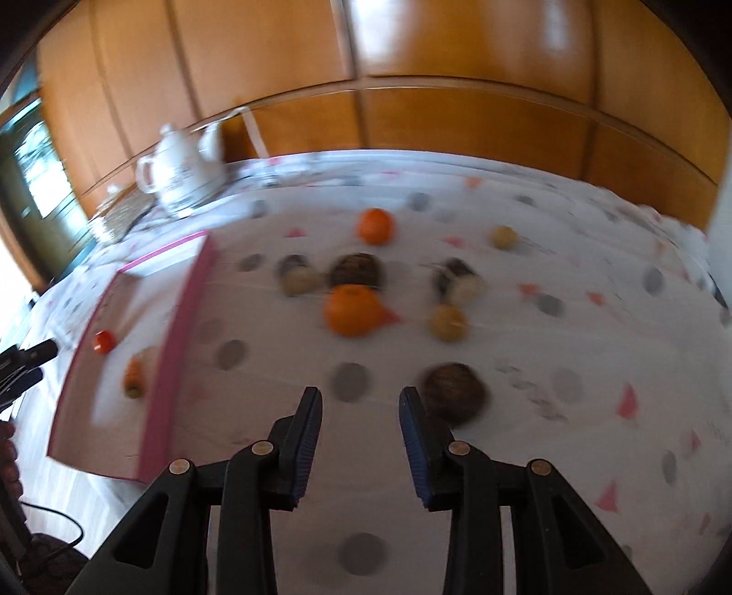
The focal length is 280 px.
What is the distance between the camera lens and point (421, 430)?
0.281ft

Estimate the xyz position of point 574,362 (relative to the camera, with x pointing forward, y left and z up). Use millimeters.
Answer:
(173, -170, -34)

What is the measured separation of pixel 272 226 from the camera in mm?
335

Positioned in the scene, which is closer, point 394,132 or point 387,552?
point 387,552

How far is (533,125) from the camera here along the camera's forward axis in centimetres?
29.6

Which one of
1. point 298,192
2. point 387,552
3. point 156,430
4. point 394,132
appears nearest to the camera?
point 387,552

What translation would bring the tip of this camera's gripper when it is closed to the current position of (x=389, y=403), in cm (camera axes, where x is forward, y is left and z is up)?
(4.8, -1.8, -1.8)

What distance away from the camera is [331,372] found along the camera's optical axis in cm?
19.7

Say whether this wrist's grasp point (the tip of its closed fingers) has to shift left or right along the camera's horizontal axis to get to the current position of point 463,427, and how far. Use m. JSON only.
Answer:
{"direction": "right", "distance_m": 0.064}

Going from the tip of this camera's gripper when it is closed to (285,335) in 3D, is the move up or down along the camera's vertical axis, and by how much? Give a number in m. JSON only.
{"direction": "up", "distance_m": 0.024}

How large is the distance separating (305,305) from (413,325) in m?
0.094

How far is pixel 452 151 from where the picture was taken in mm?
388

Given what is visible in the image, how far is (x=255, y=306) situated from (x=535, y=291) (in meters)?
0.262

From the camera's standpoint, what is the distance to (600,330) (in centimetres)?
18.6

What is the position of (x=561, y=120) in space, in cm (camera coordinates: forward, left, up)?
(26.6, -31.3, 31.0)

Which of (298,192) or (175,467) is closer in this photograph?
(175,467)

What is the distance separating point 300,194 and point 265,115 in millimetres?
254

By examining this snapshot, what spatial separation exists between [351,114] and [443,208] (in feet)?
0.831

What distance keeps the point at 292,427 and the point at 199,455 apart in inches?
5.10

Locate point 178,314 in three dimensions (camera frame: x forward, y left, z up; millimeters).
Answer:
(216, 164, 5)

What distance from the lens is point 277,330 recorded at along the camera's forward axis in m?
0.227

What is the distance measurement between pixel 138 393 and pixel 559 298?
39.1 cm

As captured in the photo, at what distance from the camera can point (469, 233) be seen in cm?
28.9

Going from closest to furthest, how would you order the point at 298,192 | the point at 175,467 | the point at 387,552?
1. the point at 175,467
2. the point at 387,552
3. the point at 298,192

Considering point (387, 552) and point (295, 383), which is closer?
point (387, 552)

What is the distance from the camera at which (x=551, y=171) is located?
339mm

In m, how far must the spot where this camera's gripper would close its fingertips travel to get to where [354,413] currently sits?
0.052
